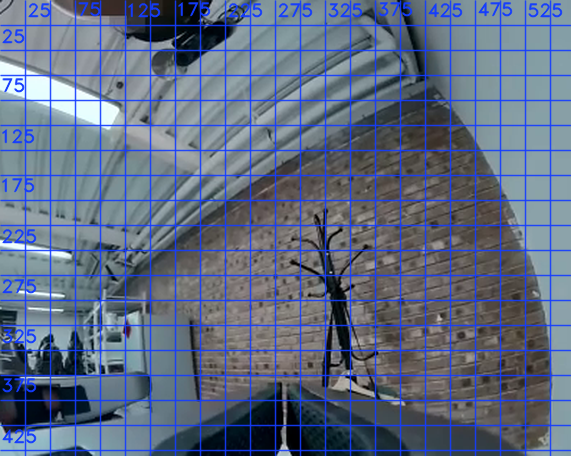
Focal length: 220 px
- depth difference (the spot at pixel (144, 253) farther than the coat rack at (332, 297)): 1.77 metres
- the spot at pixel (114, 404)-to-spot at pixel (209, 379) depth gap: 1.54 metres
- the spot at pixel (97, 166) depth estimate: 1.83 metres
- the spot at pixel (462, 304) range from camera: 0.84 metres
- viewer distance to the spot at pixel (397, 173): 1.26 metres
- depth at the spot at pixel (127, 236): 2.90 metres
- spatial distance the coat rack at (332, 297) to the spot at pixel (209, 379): 1.59 metres
